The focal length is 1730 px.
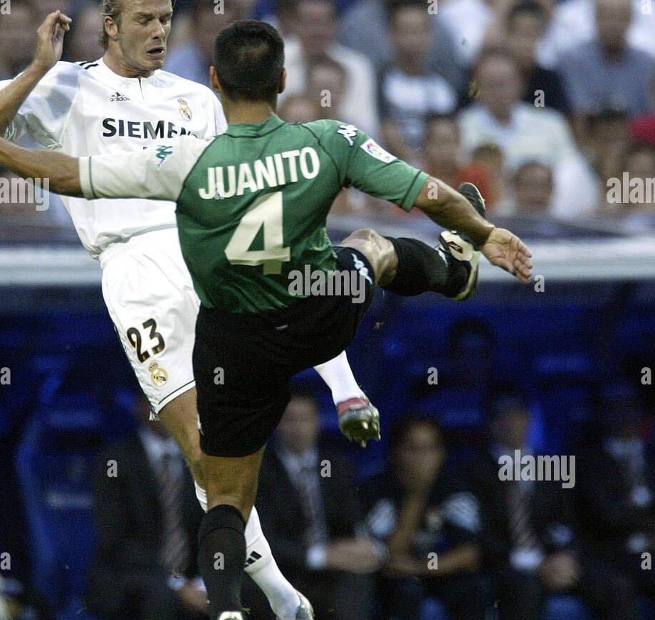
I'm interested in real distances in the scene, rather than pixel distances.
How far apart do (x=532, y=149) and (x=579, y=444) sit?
1989mm

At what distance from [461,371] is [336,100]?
188 cm

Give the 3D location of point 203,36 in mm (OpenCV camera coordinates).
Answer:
(-796, -1752, 11125)

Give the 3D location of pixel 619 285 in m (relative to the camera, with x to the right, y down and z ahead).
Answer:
(1.78, -0.15, 10.60)

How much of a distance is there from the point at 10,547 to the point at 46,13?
338 centimetres

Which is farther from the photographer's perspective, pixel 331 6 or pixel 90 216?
pixel 331 6

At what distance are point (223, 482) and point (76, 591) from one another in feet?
10.6

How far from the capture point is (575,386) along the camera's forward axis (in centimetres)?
1083

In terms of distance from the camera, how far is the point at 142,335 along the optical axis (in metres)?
7.23

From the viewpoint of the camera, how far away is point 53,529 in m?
10.0

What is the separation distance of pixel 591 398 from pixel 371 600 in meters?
2.02

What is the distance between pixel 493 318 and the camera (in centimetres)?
1074

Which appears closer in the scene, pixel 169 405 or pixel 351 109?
pixel 169 405

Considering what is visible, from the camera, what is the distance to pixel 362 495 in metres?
10.2

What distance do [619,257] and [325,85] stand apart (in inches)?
85.5

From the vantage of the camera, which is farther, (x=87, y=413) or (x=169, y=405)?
(x=87, y=413)

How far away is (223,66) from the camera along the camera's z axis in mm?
6613

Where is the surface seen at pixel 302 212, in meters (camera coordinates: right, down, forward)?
(-0.09, -0.37, 6.60)

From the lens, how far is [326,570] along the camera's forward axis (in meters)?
9.64

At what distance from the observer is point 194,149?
259 inches

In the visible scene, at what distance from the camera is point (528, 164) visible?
10934 millimetres
